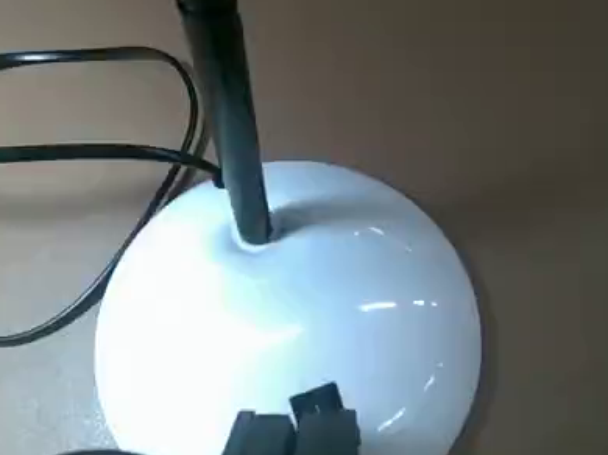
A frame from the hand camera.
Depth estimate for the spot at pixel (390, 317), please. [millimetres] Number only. 215
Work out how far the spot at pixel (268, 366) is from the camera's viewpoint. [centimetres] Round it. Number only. 21
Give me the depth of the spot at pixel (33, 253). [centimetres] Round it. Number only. 24
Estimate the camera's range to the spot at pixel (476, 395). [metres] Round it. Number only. 0.21
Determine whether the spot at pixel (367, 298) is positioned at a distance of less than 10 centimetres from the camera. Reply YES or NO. NO
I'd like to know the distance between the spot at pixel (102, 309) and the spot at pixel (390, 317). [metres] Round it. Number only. 0.11
